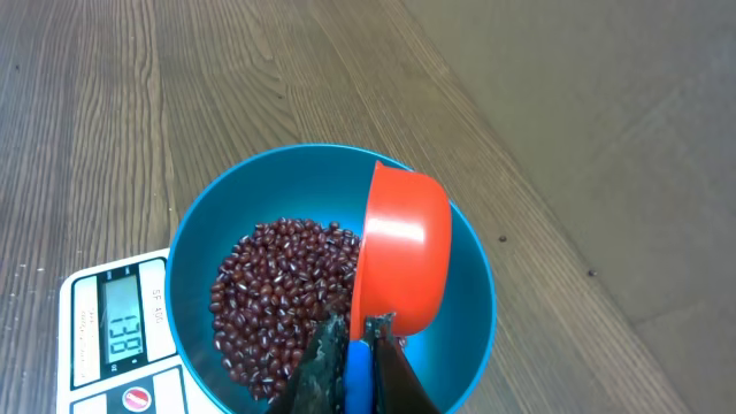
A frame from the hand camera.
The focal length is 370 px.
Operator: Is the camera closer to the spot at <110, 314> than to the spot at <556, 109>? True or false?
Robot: true
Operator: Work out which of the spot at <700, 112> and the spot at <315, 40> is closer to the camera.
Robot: The spot at <700, 112> is nearer.
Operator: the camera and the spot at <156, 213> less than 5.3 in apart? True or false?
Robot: false
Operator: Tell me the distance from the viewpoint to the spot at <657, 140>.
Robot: That's 12.3 in.
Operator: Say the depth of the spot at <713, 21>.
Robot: About 10.6 in from the camera.
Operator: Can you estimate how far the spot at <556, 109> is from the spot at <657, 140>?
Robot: I get 4.1 in.
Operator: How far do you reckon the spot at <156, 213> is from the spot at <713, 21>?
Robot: Straight line: 17.3 in.
